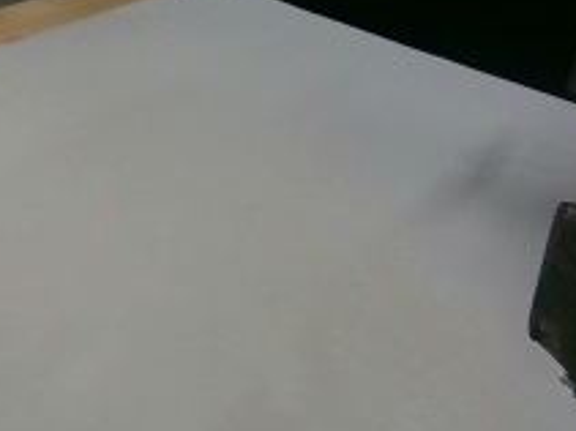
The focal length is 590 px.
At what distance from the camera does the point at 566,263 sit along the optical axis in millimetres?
89

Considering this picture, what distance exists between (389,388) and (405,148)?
0.21m

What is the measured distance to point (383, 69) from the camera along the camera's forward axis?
0.54 meters

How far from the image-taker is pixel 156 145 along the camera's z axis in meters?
0.36

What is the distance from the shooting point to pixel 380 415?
24.7cm

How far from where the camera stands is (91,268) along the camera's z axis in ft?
0.87

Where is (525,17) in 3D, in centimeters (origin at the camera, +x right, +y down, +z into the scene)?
(31.3, -26.7, 85.3)

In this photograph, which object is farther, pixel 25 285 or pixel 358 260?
pixel 358 260

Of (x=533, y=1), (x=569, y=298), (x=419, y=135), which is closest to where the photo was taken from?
(x=569, y=298)

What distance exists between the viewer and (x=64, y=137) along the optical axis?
341 millimetres

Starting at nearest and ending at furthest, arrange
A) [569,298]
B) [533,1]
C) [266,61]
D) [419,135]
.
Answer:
[569,298] → [419,135] → [266,61] → [533,1]

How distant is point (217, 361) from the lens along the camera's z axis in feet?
0.81

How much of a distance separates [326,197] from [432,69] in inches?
10.12

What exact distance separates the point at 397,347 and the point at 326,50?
339 millimetres

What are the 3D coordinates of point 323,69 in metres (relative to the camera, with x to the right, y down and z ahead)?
(0.028, -0.123, 0.508)

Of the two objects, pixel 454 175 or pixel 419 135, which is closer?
pixel 454 175

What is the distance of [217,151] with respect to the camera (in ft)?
1.22

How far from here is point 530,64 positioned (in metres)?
0.87

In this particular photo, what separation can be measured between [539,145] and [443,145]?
86 mm

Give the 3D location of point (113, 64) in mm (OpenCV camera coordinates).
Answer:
(-132, -115, 431)

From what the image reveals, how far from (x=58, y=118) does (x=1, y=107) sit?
3.7 centimetres

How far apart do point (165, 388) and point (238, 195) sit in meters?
0.14

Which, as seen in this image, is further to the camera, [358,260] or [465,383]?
[358,260]
